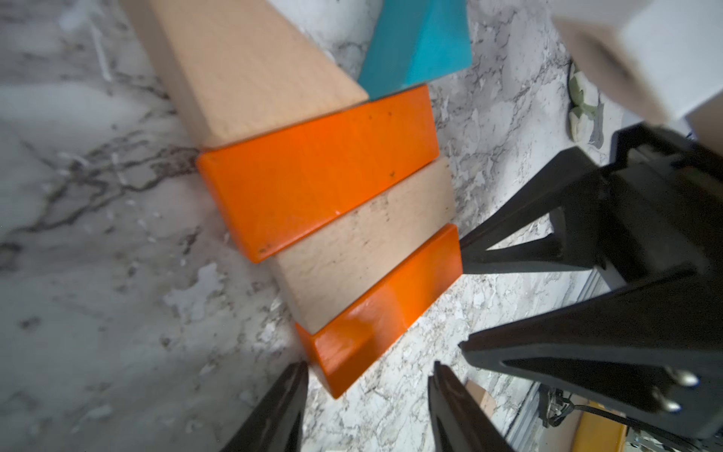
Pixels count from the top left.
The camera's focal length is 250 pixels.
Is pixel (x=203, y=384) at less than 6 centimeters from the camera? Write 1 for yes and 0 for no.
0
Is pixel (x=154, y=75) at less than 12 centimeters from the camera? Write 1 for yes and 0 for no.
1
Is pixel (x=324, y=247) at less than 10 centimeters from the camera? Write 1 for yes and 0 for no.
1
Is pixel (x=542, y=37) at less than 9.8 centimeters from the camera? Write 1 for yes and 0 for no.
0
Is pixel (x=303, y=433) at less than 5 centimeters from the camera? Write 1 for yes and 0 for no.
0
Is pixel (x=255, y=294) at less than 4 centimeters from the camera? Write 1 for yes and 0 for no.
0
